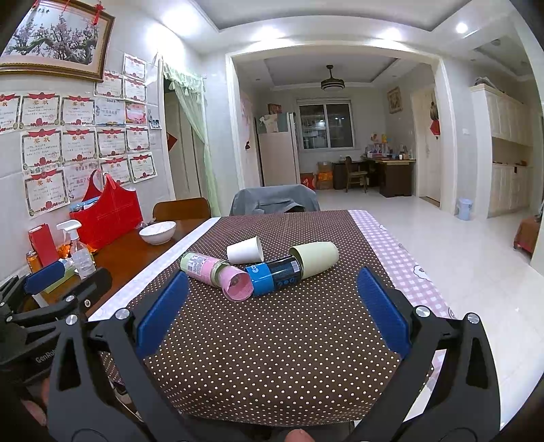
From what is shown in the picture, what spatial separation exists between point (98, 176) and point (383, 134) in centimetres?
550.6

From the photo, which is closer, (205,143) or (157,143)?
(157,143)

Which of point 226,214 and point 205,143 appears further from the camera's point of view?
point 226,214

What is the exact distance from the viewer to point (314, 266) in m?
0.434

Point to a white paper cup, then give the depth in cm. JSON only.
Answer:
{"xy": [245, 250], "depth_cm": 52.9}

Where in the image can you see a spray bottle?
(80, 252)

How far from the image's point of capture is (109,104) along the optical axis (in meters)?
0.915

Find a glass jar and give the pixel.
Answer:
(204, 267)

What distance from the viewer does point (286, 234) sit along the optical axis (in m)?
0.725

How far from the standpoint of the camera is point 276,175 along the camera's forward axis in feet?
13.371

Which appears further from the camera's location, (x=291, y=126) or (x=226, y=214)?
(x=291, y=126)

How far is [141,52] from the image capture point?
3.575 feet

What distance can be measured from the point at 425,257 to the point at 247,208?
5.490 feet

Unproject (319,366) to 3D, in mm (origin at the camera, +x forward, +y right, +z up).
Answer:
(230, 66, -218)

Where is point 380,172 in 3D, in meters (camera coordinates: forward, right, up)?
(3.831, 2.195, 0.778)

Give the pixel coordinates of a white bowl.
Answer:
(157, 231)

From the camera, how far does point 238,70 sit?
2744mm

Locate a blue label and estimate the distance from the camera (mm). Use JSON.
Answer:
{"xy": [274, 275], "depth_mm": 402}

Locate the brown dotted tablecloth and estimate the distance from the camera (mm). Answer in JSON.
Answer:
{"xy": [272, 340], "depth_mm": 293}

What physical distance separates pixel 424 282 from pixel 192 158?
2599 millimetres

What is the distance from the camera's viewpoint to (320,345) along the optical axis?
0.889 feet

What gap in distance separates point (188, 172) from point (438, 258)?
2.923 meters

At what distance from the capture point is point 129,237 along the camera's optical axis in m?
0.849
